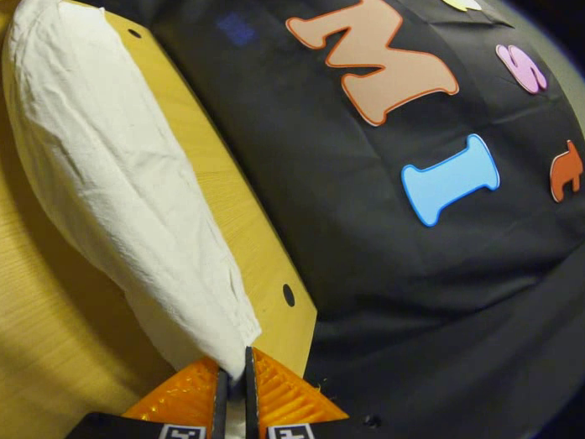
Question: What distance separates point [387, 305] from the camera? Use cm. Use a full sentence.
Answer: Looking through the camera, point [387, 305] is about 68.0 centimetres away.

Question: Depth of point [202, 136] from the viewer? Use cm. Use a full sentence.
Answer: Looking through the camera, point [202, 136] is about 51.6 centimetres away.

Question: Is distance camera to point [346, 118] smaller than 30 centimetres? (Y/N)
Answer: N

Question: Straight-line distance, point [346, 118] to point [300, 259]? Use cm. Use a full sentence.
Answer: The distance of point [346, 118] from point [300, 259] is about 40.8 centimetres.

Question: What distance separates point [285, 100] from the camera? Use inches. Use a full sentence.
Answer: In this image, the depth of point [285, 100] is roughly 22.9 inches.

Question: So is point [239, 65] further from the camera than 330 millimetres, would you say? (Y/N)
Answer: Y

